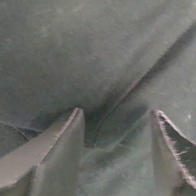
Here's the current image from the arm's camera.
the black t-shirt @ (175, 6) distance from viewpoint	143 mm
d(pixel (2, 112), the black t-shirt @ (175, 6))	92 mm
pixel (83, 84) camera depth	143 mm
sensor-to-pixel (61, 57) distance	135 mm
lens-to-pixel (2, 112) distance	137 mm
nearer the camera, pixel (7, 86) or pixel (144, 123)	pixel (7, 86)
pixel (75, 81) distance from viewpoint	141 mm
